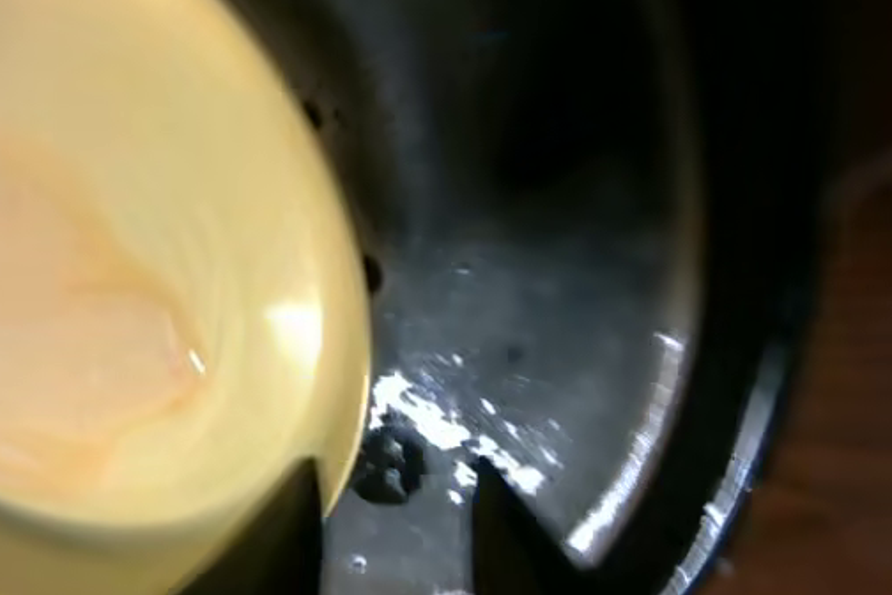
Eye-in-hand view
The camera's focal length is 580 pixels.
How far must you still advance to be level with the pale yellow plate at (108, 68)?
Estimated 5.5 cm.
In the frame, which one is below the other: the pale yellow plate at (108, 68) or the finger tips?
In the frame, the finger tips are below the pale yellow plate at (108, 68).
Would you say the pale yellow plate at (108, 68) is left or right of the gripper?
For the pale yellow plate at (108, 68), it's left.
